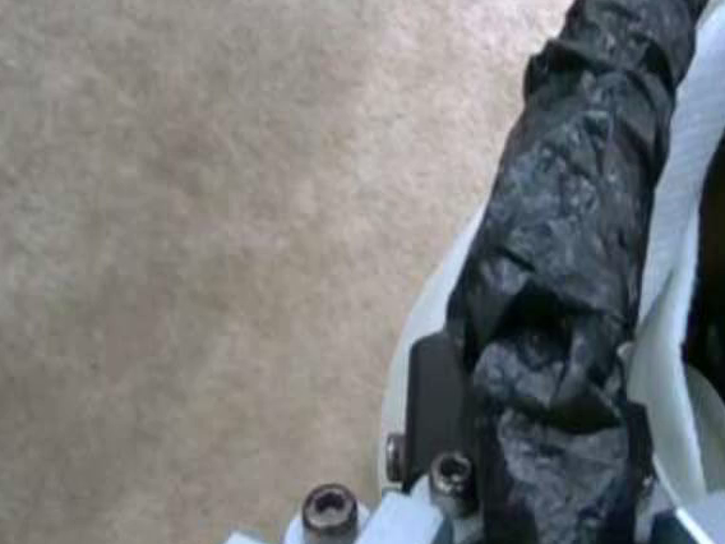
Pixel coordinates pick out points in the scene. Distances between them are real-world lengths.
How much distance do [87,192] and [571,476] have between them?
492 millimetres

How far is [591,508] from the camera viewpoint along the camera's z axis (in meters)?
0.083

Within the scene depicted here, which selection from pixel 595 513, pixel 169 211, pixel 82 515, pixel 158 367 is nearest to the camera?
pixel 595 513

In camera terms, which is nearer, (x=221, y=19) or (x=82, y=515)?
(x=82, y=515)

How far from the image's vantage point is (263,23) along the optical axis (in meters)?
0.607

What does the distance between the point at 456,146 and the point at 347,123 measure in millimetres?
104

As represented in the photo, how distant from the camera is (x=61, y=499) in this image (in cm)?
42.1

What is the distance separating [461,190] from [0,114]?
14.77 inches

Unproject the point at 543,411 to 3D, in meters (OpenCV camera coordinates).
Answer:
(0.027, 0.016, 0.091)

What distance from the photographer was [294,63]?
59.5 cm

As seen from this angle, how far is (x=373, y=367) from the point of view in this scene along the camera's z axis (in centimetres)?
49.0

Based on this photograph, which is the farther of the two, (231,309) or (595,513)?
(231,309)

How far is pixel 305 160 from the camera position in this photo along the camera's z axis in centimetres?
55.6

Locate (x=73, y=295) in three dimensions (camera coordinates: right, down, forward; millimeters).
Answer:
(-206, 14, 477)

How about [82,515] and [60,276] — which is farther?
[60,276]

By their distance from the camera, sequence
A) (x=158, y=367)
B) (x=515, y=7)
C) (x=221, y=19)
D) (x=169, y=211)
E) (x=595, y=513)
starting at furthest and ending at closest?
(x=515, y=7) → (x=221, y=19) → (x=169, y=211) → (x=158, y=367) → (x=595, y=513)

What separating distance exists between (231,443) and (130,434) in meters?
0.066

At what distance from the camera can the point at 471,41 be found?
0.651 metres

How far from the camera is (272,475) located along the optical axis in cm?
44.6

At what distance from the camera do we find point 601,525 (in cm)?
8.2

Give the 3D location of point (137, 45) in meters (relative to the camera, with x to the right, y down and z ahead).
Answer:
(-0.191, -0.145, 0.574)

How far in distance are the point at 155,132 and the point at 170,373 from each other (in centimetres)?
16.3

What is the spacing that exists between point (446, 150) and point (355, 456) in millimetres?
244
